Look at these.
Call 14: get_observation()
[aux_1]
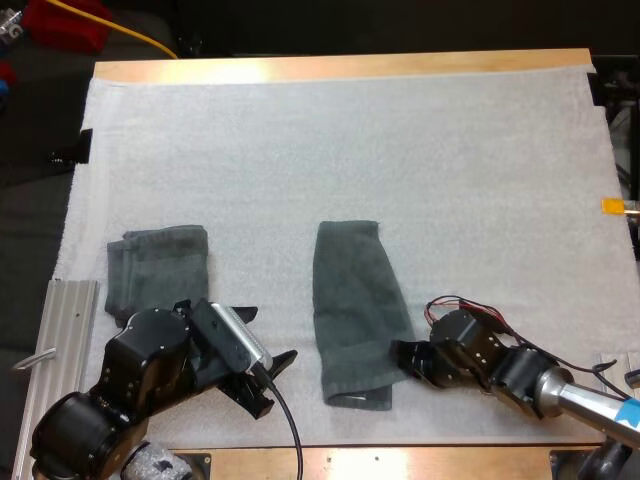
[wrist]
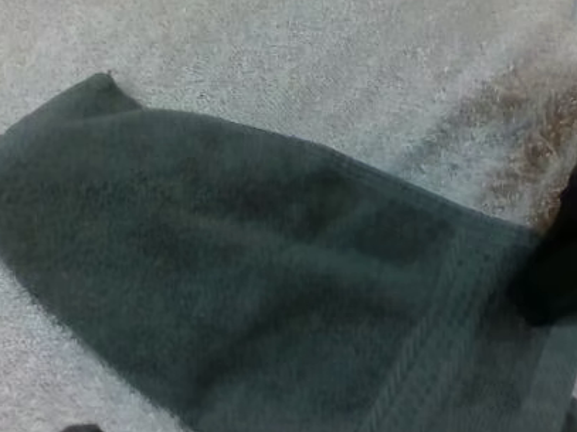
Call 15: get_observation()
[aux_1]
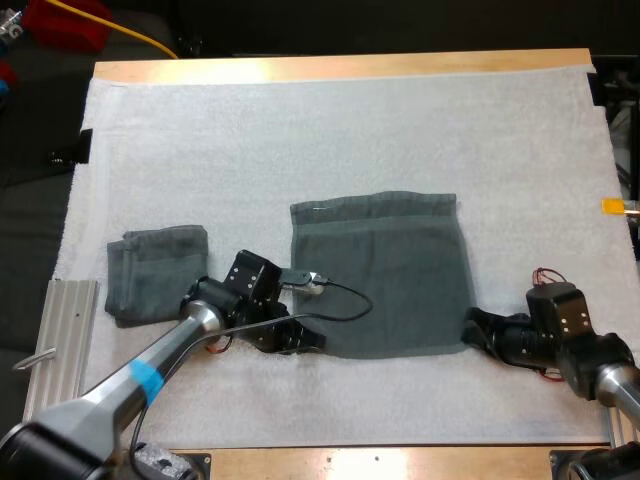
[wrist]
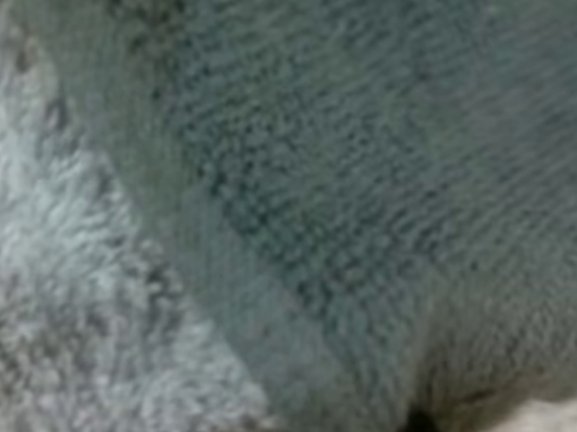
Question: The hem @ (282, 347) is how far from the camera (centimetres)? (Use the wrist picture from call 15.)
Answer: ~10.3 centimetres

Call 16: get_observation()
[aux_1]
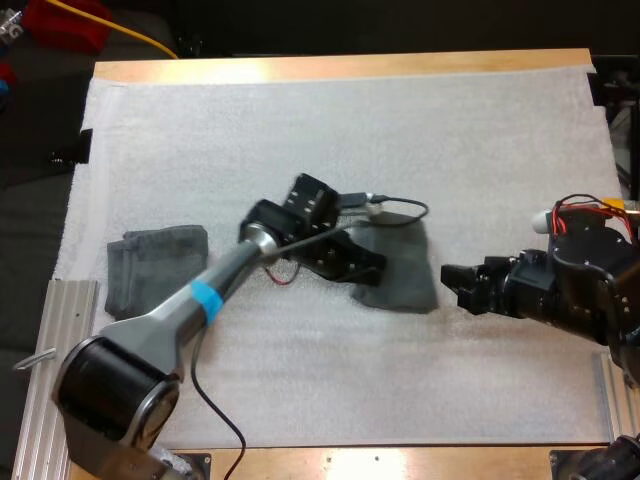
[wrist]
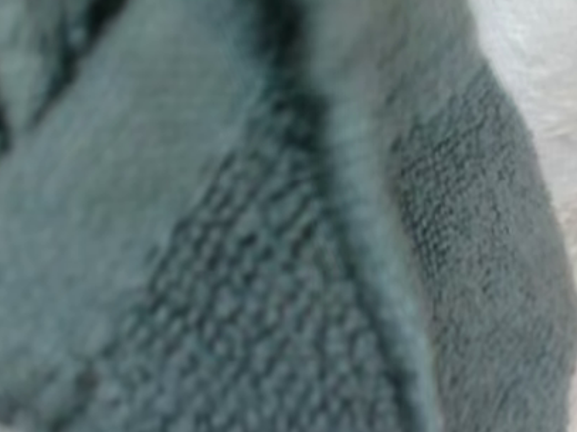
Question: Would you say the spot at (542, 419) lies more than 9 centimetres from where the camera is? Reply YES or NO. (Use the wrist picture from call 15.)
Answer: YES

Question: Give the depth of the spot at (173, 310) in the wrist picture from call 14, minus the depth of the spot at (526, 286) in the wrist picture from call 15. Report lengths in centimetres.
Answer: 25.7 centimetres

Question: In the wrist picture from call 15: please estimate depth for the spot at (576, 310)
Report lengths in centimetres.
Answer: ~11.9 centimetres

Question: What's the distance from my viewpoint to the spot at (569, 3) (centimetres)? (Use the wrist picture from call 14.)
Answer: ~48.2 centimetres

